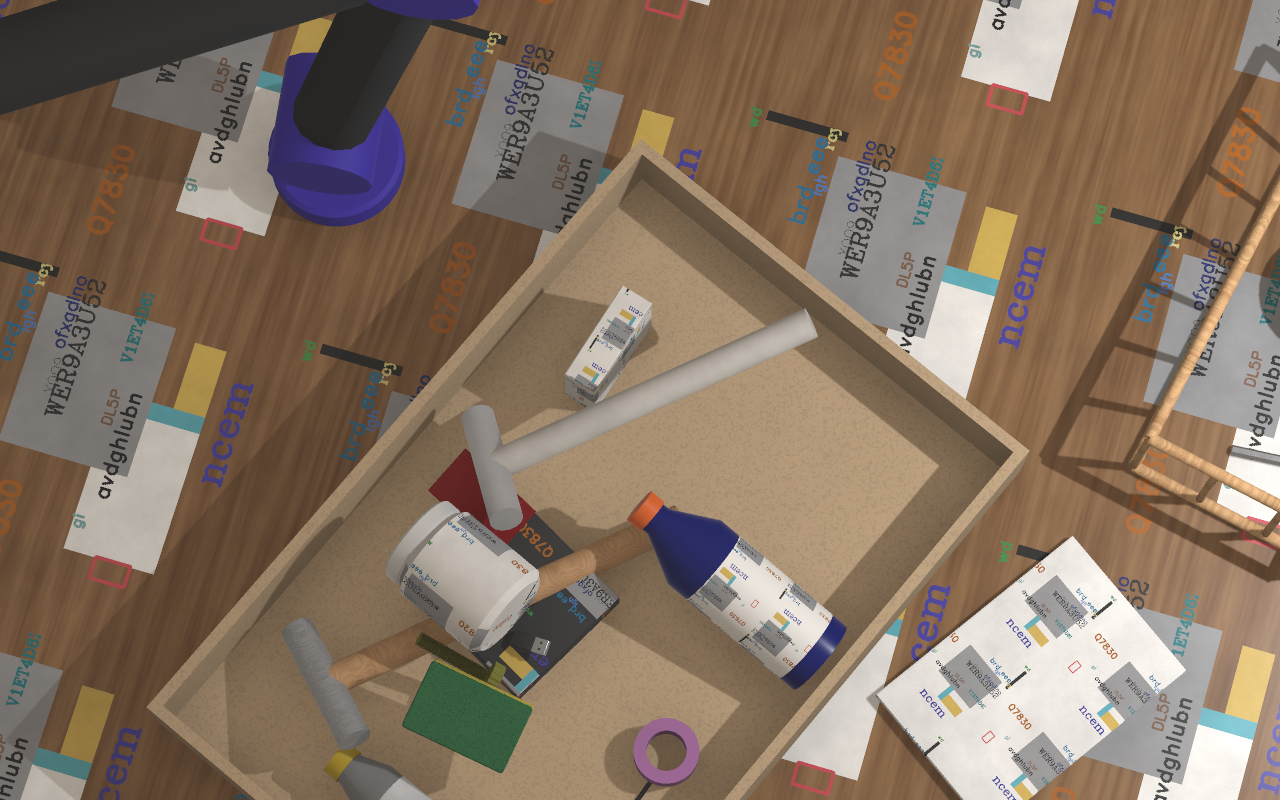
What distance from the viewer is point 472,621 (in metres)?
3.107

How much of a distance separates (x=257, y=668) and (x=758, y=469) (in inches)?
17.02

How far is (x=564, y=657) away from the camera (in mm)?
3220

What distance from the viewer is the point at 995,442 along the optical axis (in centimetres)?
320.0

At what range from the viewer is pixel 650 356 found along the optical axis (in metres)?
3.276

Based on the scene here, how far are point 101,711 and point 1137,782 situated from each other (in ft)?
2.709

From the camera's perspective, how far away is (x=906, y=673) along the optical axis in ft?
10.534

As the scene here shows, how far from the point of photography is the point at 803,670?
315.9 cm

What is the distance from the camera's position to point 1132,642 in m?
3.217

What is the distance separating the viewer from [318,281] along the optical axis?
3292 mm

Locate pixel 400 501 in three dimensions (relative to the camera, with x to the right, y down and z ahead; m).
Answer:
(-0.193, 0.082, 3.248)

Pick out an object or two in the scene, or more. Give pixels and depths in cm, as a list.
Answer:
- bottle [740, 591]: 314.9 cm
- hammer [403, 648]: 317.4 cm

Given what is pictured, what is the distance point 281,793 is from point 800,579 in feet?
1.467

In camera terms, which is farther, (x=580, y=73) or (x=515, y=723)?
(x=580, y=73)

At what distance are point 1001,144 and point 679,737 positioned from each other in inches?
22.08

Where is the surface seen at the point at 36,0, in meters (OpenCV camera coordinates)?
(-0.500, -0.331, 3.345)
